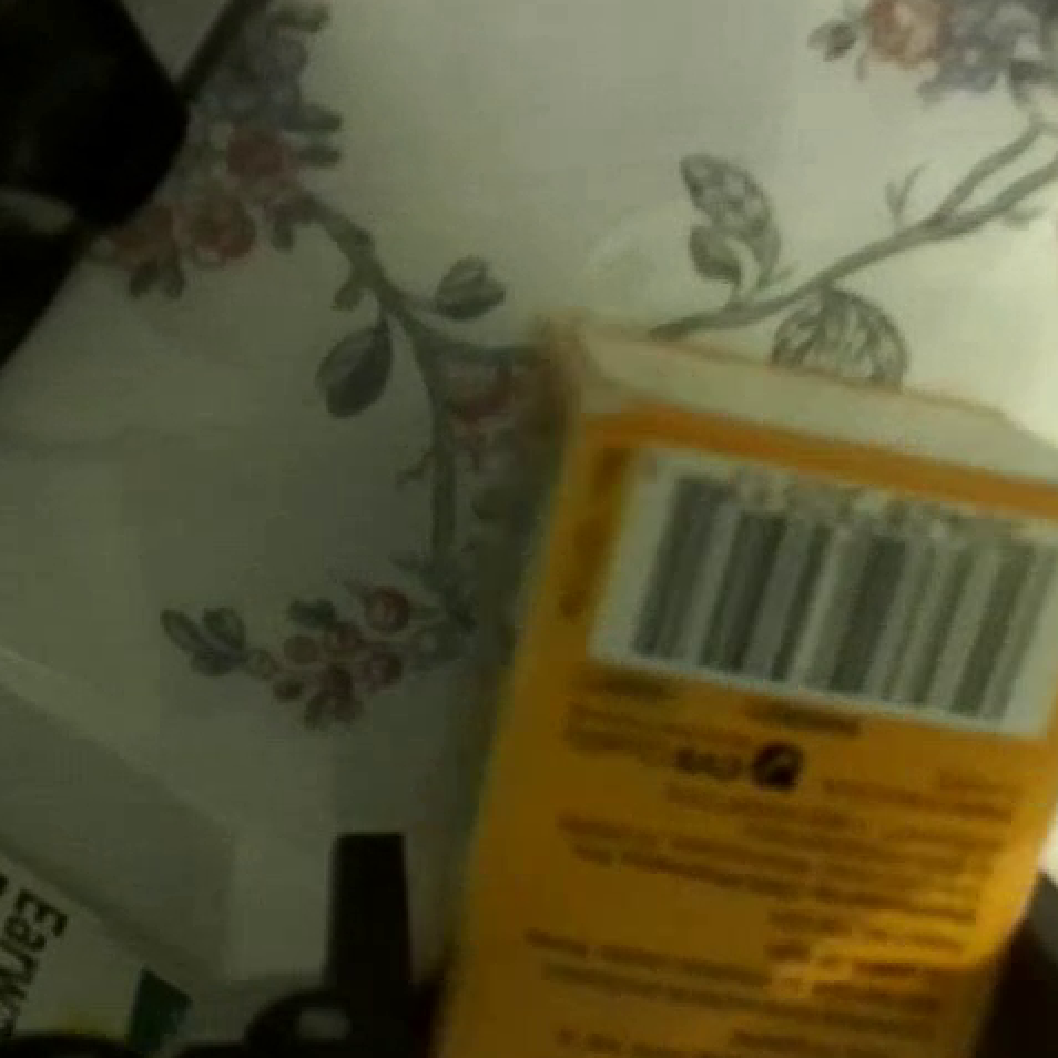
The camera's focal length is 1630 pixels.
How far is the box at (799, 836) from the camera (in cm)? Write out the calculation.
Physical size ~ 4.8 cm
Opposite edges: (485, 768), (1034, 888)
Apparent size = sqrt((1034 - 485)**2 + (888 - 768)**2) = 562 px
Depth = focal length * physical size / apparent size = 1630 * 4.8 / 562 = 13.9 cm
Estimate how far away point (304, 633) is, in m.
0.179
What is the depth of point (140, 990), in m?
0.184
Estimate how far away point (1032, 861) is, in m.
0.138
